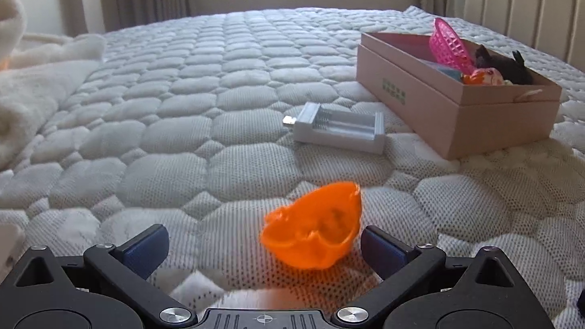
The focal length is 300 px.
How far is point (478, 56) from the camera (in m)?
0.27
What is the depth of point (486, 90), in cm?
19.1
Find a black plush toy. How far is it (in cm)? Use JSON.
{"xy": [512, 69], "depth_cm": 23.7}
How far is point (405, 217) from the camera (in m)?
0.17
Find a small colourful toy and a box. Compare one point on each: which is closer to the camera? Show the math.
Small colourful toy: pixel (310, 233), depth ≈ 13.4 cm
Box: pixel (460, 120), depth ≈ 20.0 cm
Comparison: 13.4 < 20.0
Closer to the camera: small colourful toy
